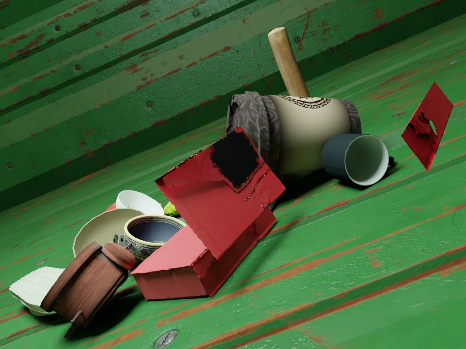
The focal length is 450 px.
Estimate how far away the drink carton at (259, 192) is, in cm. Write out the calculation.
Edge pixels: (244, 203), (275, 175)
Real size parallel to the image plane: about 8.2 cm
Size in the image = sqrt((275 - 244)^2 + (203 - 175)^2) = 42 px
Depth = focal length * real size / size in the image = 450 * 8.2 / 42 = 87.9 cm
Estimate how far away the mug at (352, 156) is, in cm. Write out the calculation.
Edge pixels: (321, 160), (393, 160)
Real size parallel to the image plane: about 12.5 cm
Size in the image = 393 - 321 = 72 px
Depth = focal length * real size / size in the image = 450 * 12.5 / 72 = 78.1 cm
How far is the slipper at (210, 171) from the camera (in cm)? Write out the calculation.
Edge pixels: (178, 181), (233, 181)
Real size parallel to the image plane: about 13.8 cm
Size in the image = 233 - 178 = 55 px
Depth = focal length * real size / size in the image = 450 * 13.8 / 55 = 112.9 cm
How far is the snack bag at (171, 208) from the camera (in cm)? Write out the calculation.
Edge pixels: (168, 201), (179, 215)
Real size parallel to the image plane: about 4.4 cm
Size in the image = sqrt((179 - 168)^2 + (215 - 201)^2) = 18 px
Depth = focal length * real size / size in the image = 450 * 4.4 / 18 = 110.0 cm
